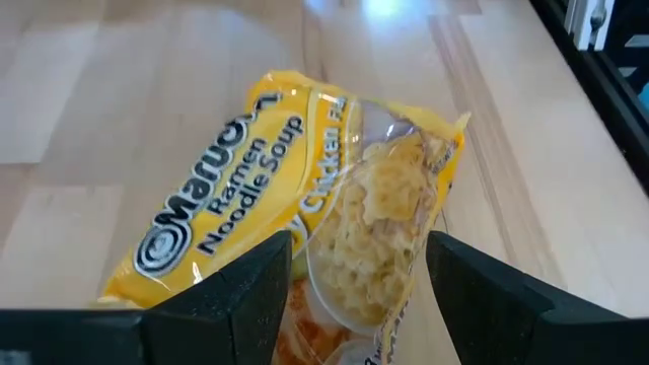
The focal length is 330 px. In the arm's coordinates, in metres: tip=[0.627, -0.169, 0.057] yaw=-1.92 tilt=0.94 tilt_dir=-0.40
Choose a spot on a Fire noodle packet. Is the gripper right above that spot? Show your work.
Fire noodle packet: pixel (328, 166)
Spot straight below the gripper: (352, 259)
Error right in the picture ~ -0.010 m
Error up in the picture ~ 0.038 m
Picture right, in the arm's axes = (cos(yaw), sin(yaw)) = (cos(-1.92), sin(-1.92)) = (-0.342, -0.940)
Picture up, in the arm's axes = (-sin(yaw), cos(yaw)) = (0.940, -0.342)
Move = error right * picture right + error up * picture up = -0.010 * (-0.342, -0.940) + 0.038 * (0.940, -0.342) = (0.039, -0.004) m
New position = tip + move = (0.627, -0.169) + (0.039, -0.004) = (0.666, -0.173) m
Length of the move = sqrt(0.039**2 + (-0.004)**2) = 0.039 m
Lined up (within 0.02 m)? 0.039 >= 0.02, so no
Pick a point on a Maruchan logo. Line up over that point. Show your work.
Maruchan logo: pixel (165, 243)
Spot straight below the gripper: (352, 259)
Error right in the picture ~ -0.070 m
Error up in the picture ~ 0.004 m
Picture right, in the arm's axes = (cos(yaw), sin(yaw)) = (cos(-1.92), sin(-1.92)) = (-0.342, -0.940)
Picture up, in the arm's axes = (-sin(yaw), cos(yaw)) = (0.940, -0.342)
Move = error right * picture right + error up * picture up = -0.070 * (-0.342, -0.940) + 0.004 * (0.940, -0.342) = (0.028, 0.064) m
New position = tip + move = (0.627, -0.169) + (0.028, 0.064) = (0.655, -0.105) m
Length of the move = sqrt(0.028**2 + 0.064**2) = 0.070 m
Lined up already (within 0.02 m)? 0.070 >= 0.02, so no
